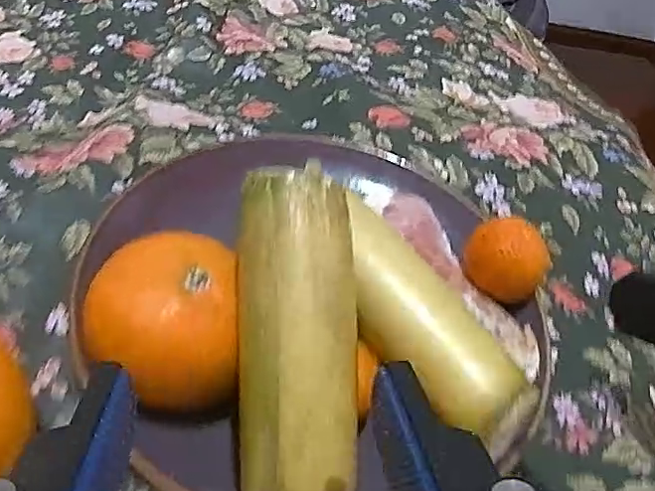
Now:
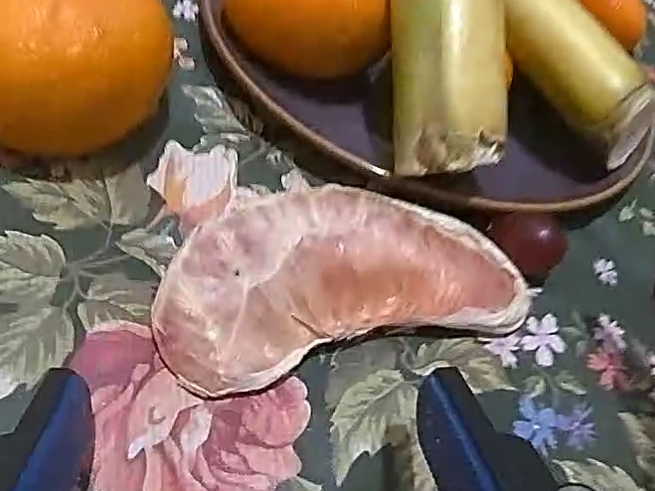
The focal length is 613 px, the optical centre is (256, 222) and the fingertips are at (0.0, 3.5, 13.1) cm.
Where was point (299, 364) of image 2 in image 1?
out of view
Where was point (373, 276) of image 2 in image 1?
out of view
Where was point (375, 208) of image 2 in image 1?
out of view
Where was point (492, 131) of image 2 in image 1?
out of view
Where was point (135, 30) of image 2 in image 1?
out of view
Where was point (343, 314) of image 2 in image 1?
out of view
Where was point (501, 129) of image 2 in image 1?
[348, 485]
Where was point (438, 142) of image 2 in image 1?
out of view
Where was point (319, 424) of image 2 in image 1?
out of view
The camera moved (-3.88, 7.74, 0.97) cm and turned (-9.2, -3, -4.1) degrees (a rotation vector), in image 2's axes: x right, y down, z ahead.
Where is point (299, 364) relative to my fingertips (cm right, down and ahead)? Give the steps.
Match in image 1: out of view, so can't triangulate
Depth by eye ≈ 14.4 cm
Right of the camera = (x - centre x) × depth / focal length = (299 - 256) × 14.4 / 613 = 1.0 cm
Down from the camera = (y - centre y) × depth / focal length = (364 - 222) × 14.4 / 613 = 3.3 cm
Offset = (right, down, depth) - fingertips = (1.0, 3.3, 14.4) - (0.0, 3.5, 13.1) = (1.0, -0.2, 1.3) cm
If I closed now, would that point be between the fingertips? maybe
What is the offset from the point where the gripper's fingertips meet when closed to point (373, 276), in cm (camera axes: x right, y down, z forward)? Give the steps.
Match in image 1: out of view, so can't triangulate
Depth by eye ≈ 14.7 cm
Right of the camera = (x - centre x) × depth / focal length = (373 - 256) × 14.7 / 613 = 2.8 cm
Down from the camera = (y - centre y) × depth / focal length = (276 - 222) × 14.7 / 613 = 1.3 cm
Offset = (right, down, depth) - fingertips = (2.8, 1.3, 14.7) - (0.0, 3.5, 13.1) = (2.8, -2.2, 1.6) cm
If I closed now, would that point be between the fingertips? no
